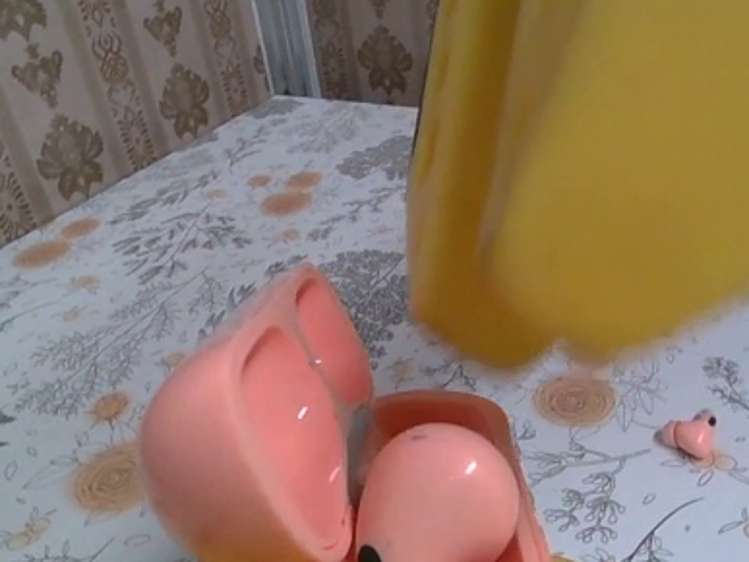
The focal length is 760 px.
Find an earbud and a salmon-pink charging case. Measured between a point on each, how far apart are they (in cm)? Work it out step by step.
Earbud: at (438, 506), depth ≈ 6.6 cm
Salmon-pink charging case: at (244, 448), depth ≈ 5.7 cm
Offset across the image ≈ 1.6 cm
Depth offset = 6.6 − 5.7 = 0.9 cm
Total distance = √(offset across the image² + depth offset²) = √(1.6² + 0.9²) = 1.8 cm
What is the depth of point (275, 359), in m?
0.075
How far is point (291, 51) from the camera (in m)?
0.823
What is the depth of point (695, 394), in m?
0.363
